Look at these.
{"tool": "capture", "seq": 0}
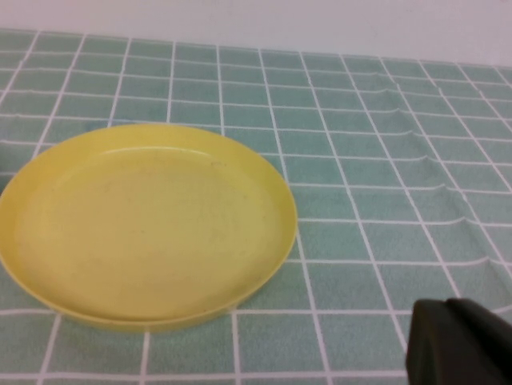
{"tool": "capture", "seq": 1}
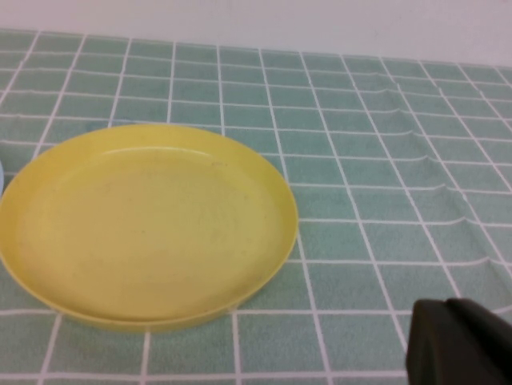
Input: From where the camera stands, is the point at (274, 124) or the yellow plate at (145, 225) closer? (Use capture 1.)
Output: The yellow plate at (145, 225)
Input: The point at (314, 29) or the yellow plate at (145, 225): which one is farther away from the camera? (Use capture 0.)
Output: The point at (314, 29)
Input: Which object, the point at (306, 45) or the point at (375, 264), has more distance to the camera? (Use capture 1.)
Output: The point at (306, 45)
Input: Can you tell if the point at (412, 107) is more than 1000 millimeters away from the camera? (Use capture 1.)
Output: No
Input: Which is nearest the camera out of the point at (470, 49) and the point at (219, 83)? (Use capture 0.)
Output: The point at (219, 83)
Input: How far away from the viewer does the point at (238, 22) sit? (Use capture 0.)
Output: 535 millimeters
